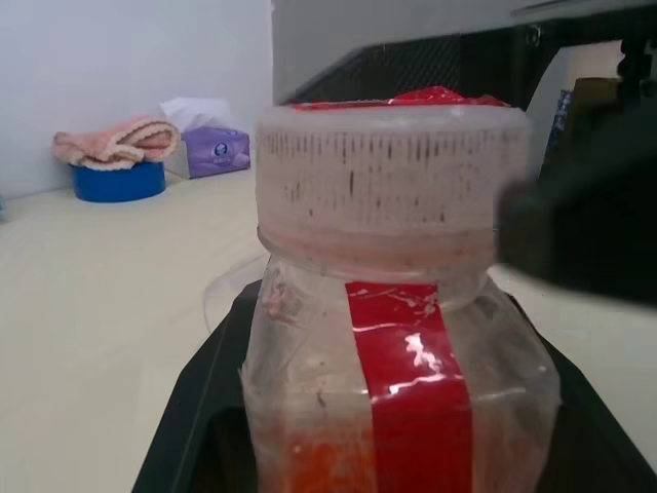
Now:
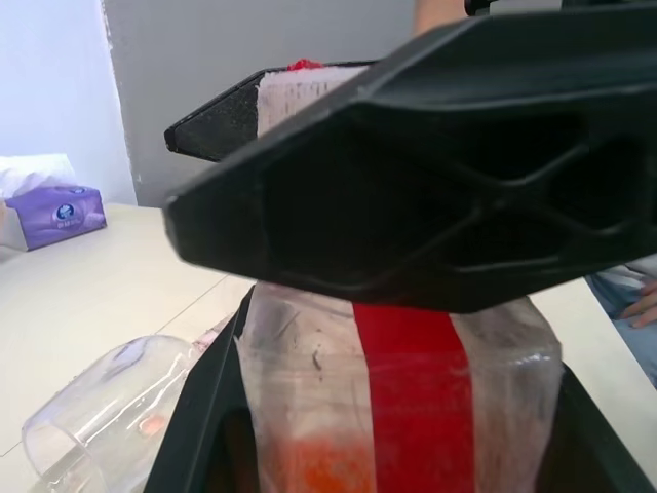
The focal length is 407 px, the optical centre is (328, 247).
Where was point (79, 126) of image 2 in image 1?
[238, 76]
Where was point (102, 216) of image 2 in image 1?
[247, 158]
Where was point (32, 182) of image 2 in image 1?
[199, 121]
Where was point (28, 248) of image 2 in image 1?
[190, 176]
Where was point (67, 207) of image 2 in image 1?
[222, 146]
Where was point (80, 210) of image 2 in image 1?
[232, 149]
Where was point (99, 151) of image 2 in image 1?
[250, 101]
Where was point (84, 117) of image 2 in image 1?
[243, 68]
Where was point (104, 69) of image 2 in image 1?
[265, 24]
